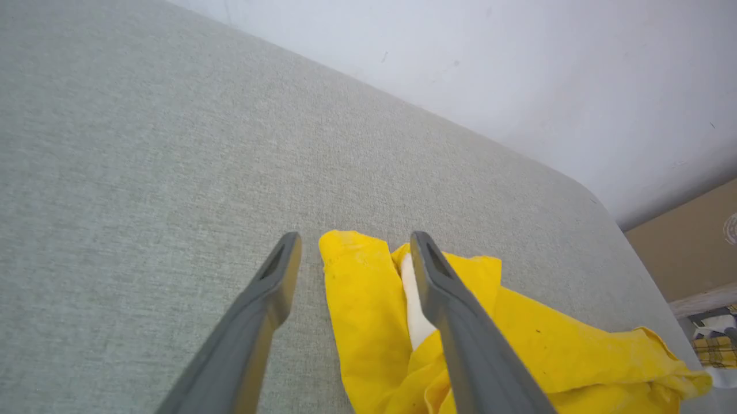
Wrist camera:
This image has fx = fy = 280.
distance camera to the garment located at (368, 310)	15.4 centimeters.
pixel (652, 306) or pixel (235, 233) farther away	Pixel (652, 306).
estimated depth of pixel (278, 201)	19.6 centimeters.
